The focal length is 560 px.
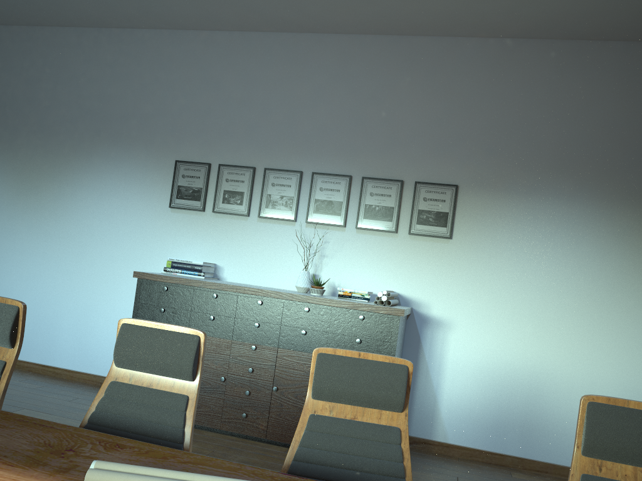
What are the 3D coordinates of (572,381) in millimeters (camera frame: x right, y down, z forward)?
(2112, 966, 4660)

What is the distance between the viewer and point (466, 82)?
4.99 m

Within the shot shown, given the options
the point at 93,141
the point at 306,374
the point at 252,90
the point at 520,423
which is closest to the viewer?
the point at 306,374

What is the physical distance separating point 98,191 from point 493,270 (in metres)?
4.04

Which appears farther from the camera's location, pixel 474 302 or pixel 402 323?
pixel 474 302

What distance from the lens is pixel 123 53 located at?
19.1ft

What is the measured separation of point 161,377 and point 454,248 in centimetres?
332

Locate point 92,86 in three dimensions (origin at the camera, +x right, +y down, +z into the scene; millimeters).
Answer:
(-2420, -1901, 5880)

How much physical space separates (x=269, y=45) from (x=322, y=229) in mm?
1907

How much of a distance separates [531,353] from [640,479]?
3.04 metres

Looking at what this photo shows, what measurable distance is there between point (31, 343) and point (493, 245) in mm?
4802

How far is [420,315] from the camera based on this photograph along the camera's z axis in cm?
497

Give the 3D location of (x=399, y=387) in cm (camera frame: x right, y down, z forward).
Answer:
(30, 46, 212)

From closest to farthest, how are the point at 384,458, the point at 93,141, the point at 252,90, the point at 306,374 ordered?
the point at 384,458 < the point at 306,374 < the point at 252,90 < the point at 93,141

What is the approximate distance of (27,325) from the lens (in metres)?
5.92

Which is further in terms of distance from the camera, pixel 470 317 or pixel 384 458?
pixel 470 317

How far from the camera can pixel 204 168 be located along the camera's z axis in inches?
217

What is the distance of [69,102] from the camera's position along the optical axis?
5936mm

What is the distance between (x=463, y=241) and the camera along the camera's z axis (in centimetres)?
492

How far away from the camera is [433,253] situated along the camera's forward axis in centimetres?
498

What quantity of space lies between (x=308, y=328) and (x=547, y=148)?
2578mm

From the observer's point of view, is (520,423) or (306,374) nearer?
(306,374)

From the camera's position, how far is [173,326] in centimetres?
224
